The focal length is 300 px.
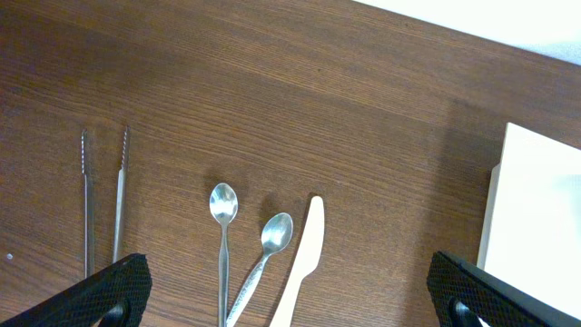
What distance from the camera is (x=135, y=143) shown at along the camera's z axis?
0.310 metres

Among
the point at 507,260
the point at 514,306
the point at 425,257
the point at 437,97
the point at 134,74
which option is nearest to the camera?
the point at 514,306

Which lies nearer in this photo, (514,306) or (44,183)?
(514,306)

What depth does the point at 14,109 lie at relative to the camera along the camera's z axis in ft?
1.006

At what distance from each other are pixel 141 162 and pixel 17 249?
13.2cm

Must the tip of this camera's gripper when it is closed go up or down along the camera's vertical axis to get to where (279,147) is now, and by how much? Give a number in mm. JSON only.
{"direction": "up", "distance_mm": 52}

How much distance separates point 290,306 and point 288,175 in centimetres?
13.0

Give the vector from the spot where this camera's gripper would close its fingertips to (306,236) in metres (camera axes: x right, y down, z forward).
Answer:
(0.016, 0.040, 0.205)

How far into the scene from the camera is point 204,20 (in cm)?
36.1

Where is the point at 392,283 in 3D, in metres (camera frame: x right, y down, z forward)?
(0.103, 0.122, 0.299)

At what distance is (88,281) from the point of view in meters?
0.073

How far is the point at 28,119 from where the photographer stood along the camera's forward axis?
1.002ft

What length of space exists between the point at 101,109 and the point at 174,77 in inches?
3.34

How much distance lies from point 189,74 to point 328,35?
0.587 feet

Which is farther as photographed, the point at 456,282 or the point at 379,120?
the point at 379,120

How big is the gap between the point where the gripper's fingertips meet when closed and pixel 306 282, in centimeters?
21.3

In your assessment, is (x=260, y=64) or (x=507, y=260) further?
(x=260, y=64)

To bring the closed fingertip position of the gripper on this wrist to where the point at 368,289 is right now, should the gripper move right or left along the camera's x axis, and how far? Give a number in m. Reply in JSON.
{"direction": "right", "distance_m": 0.078}

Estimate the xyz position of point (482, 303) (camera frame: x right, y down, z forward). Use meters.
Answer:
(0.046, 0.033, 0.070)

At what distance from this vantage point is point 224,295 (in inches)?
10.99

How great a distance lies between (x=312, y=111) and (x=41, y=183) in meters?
0.290

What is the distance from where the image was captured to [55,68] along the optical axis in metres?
0.324

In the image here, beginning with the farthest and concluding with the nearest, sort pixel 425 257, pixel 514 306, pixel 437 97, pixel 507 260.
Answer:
1. pixel 437 97
2. pixel 425 257
3. pixel 507 260
4. pixel 514 306

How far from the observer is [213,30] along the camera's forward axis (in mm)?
359

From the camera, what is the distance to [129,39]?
0.343 metres

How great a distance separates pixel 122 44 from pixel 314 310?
362 mm

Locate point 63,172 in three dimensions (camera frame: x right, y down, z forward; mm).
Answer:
(-230, 8, 294)
